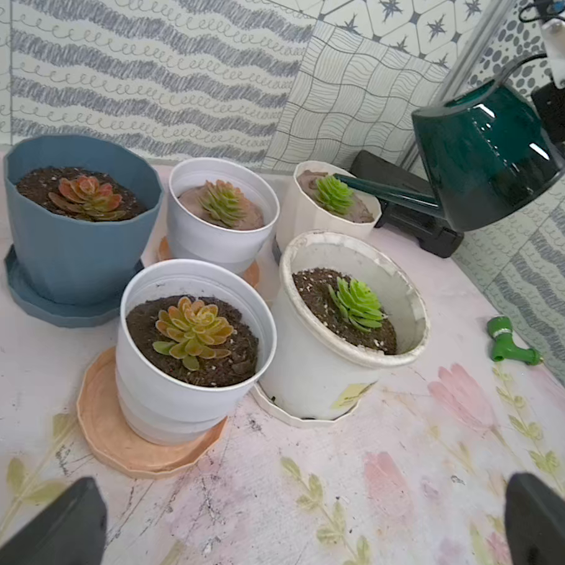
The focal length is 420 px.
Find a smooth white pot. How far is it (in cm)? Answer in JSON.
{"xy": [170, 410], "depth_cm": 31.4}
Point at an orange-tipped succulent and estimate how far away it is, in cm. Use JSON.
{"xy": [190, 322], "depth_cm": 34.1}
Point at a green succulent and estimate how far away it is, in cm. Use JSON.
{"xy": [356, 301], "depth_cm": 43.7}
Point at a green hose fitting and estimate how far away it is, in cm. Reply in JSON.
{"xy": [505, 351], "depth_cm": 69.6}
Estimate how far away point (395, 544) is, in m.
0.408
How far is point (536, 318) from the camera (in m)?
0.832
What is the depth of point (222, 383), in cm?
34.5
